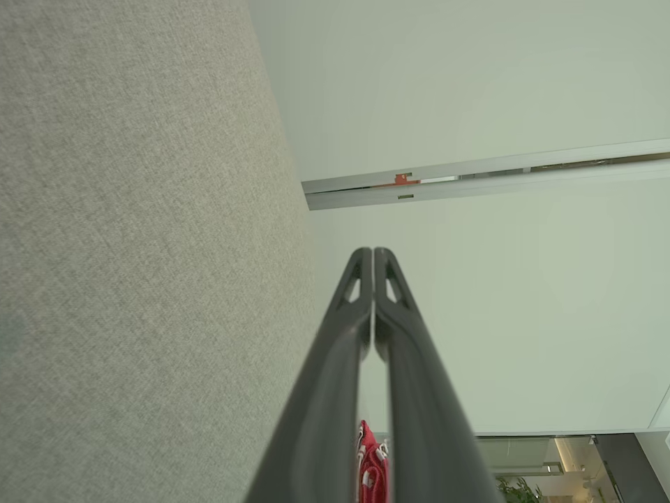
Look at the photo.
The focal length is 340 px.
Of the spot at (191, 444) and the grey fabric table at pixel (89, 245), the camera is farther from the spot at (191, 444).
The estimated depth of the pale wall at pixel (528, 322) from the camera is eighty-seven centimetres.
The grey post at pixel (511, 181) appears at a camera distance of sixty-seven centimetres.
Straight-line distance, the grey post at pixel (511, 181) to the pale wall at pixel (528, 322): forty-two centimetres.
